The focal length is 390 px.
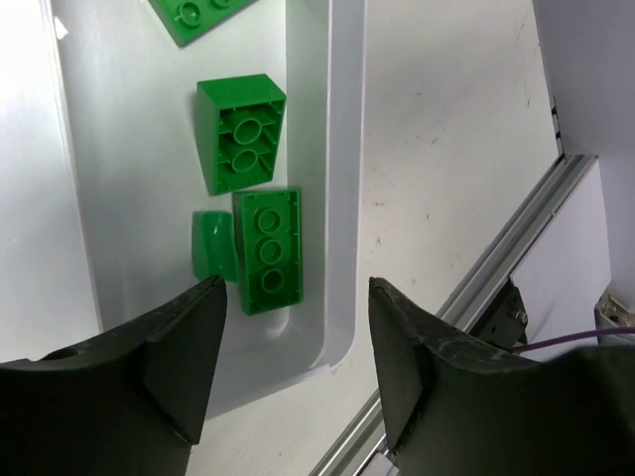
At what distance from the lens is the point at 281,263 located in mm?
209

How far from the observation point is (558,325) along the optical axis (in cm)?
48.7

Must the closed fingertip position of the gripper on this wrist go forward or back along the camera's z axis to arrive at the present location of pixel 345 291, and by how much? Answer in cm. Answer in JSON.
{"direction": "forward", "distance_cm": 5.5}

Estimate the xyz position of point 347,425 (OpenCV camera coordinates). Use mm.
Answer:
(29, 143, 301)

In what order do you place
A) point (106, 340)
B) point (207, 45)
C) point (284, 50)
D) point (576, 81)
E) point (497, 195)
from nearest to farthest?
1. point (106, 340)
2. point (207, 45)
3. point (284, 50)
4. point (497, 195)
5. point (576, 81)

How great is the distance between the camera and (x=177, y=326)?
0.095 meters

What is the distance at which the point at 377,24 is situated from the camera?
226 mm

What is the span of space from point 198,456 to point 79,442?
0.195 meters

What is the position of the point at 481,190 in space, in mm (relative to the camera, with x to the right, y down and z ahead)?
(145, -43, 327)

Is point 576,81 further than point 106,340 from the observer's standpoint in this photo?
Yes

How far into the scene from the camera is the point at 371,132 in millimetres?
243

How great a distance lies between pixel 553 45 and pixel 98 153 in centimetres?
40.8

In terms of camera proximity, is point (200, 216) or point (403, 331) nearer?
point (403, 331)

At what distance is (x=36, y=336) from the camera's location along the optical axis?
161 mm

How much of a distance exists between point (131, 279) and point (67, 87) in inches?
3.26

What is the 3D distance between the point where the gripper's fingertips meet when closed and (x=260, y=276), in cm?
5.9

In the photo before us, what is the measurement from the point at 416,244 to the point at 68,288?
225mm

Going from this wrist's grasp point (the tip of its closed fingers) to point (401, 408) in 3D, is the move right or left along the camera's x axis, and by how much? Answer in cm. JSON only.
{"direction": "right", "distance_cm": 2.7}

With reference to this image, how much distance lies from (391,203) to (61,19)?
20.3cm

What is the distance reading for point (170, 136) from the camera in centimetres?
17.3

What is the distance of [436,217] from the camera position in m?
0.300

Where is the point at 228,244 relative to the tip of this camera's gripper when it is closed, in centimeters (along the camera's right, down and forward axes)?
(-3.3, -1.5, 3.5)

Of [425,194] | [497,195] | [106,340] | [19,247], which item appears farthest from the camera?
[497,195]

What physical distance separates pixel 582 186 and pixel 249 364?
16.60 inches

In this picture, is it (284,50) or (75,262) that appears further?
(284,50)

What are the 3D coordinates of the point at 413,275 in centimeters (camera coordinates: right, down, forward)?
(8.0, 2.6, 30.2)

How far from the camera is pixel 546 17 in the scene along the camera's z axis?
33.5cm
